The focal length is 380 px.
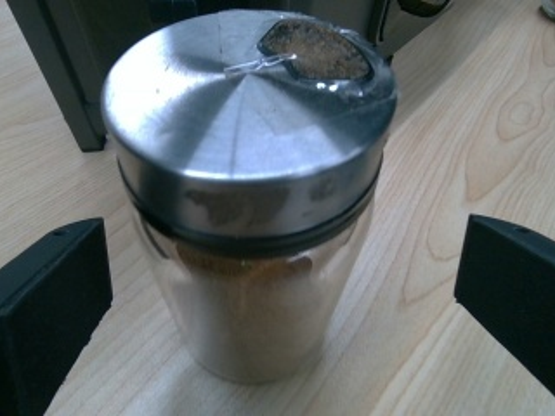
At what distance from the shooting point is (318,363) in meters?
0.131

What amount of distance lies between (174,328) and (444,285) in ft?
0.347

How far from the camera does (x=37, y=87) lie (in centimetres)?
22.1

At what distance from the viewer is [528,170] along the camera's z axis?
7.88 inches

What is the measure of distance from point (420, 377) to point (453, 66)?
210 millimetres

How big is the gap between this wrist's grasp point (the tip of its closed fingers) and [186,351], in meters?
0.057

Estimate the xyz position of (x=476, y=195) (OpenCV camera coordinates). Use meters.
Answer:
(0.093, -0.006, 0.186)

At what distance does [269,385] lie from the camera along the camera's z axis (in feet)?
0.409

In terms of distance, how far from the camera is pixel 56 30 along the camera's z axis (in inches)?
5.65

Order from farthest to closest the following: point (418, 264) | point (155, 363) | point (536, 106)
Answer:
point (536, 106), point (418, 264), point (155, 363)

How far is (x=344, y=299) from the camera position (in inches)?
5.76

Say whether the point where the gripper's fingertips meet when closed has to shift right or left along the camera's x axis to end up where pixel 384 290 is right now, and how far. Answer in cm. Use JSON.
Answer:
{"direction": "right", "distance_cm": 4.1}

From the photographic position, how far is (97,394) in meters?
0.118

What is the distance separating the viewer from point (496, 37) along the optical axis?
29.1 cm

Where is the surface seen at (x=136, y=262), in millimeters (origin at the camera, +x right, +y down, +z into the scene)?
(-58, 23, 150)

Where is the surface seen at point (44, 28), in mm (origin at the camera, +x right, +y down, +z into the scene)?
(-93, -72, 141)

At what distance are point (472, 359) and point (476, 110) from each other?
0.153m

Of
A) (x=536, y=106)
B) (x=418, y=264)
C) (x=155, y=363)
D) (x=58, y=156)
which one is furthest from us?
(x=536, y=106)

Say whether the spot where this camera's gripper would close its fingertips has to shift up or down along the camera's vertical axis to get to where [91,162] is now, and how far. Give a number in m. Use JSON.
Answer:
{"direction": "up", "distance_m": 0.030}

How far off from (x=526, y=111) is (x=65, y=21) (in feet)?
0.811

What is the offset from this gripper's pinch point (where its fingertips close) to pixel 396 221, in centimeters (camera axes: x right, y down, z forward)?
(5.3, -0.1, 6.0)

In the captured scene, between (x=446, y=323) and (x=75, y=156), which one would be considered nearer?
(x=446, y=323)

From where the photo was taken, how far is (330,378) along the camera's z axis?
0.128m

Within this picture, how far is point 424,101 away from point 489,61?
2.99 inches

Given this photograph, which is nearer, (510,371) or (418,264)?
(510,371)

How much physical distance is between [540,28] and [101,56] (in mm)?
320

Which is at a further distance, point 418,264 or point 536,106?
point 536,106
